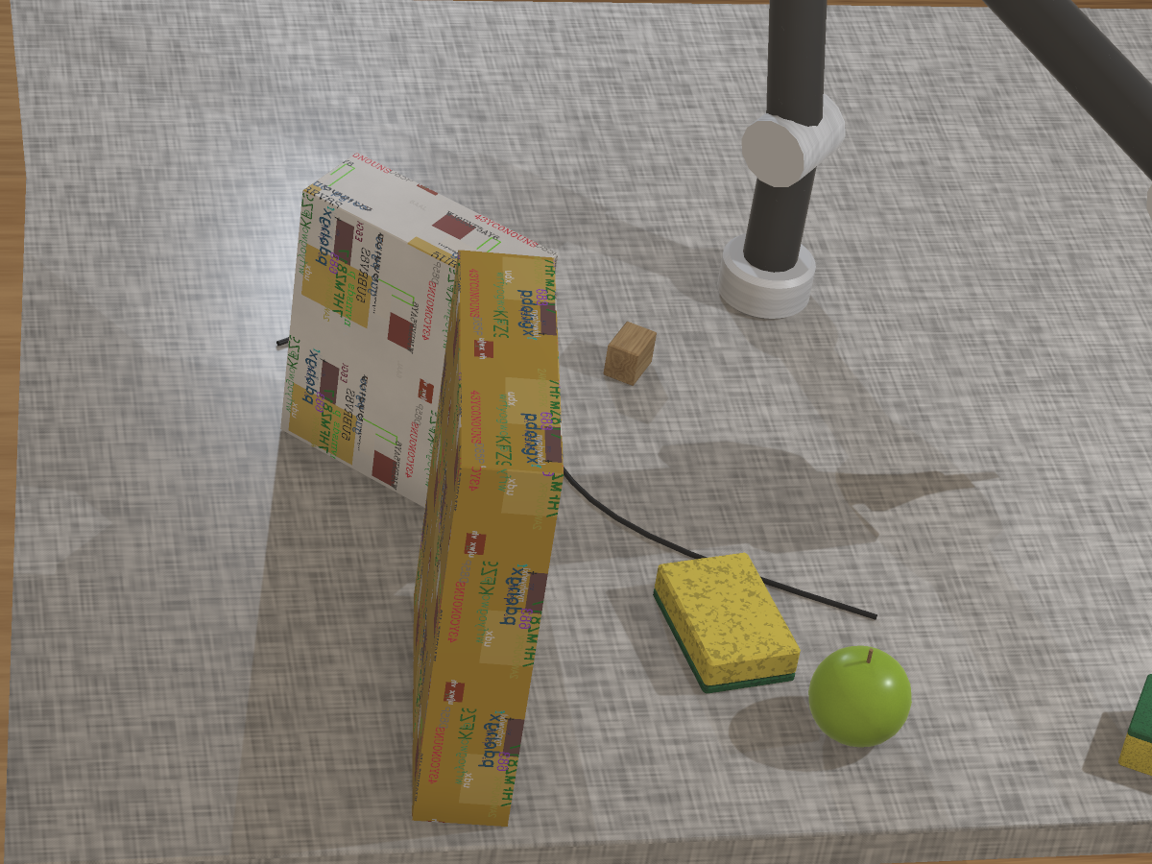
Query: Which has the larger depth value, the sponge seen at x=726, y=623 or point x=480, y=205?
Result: point x=480, y=205
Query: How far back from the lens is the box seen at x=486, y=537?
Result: roughly 1.98 m
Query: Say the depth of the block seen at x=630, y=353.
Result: roughly 2.46 m
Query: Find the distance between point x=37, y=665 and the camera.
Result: roughly 2.19 m
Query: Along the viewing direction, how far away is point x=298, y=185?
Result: roughly 2.61 m
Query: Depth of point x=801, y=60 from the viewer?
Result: roughly 2.44 m
